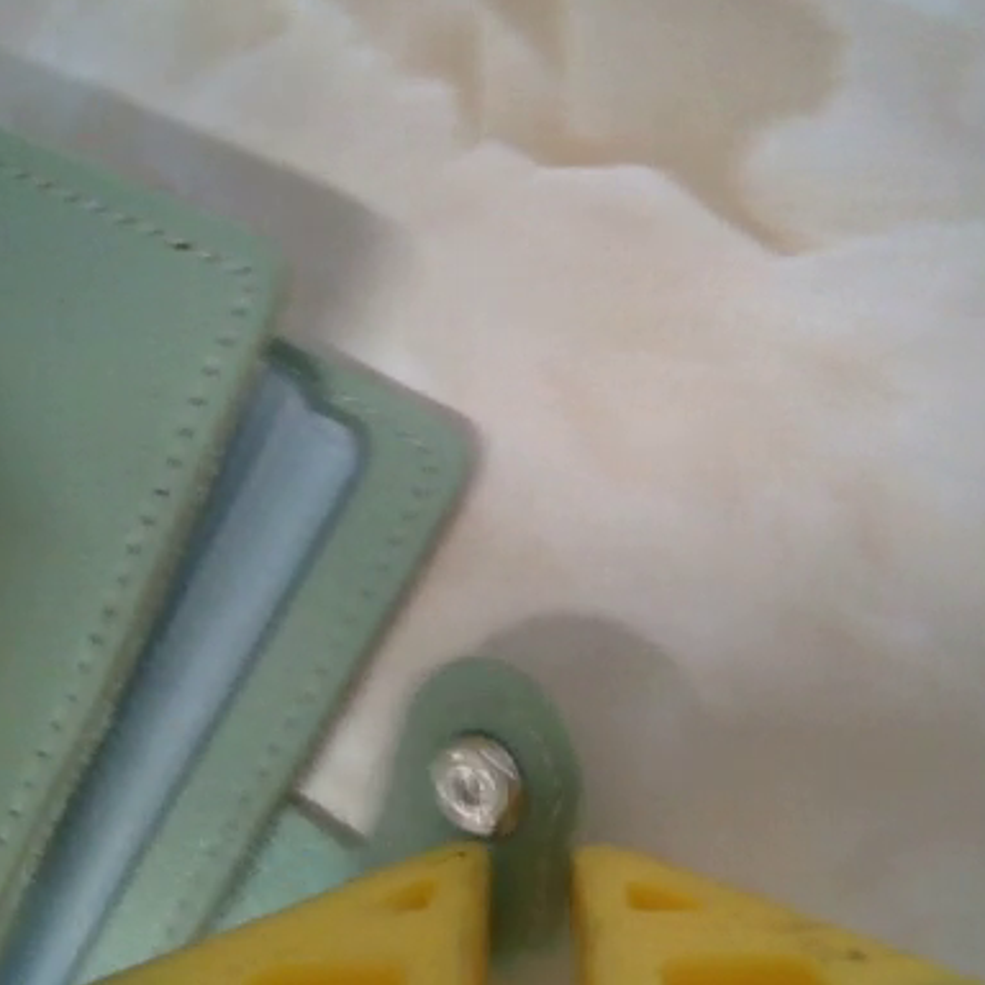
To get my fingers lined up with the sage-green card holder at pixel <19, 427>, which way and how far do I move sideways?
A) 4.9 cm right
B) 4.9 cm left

B

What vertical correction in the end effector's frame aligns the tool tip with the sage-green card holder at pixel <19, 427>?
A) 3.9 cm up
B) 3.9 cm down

A

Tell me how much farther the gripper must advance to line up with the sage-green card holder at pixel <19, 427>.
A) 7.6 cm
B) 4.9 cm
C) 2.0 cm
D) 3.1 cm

C

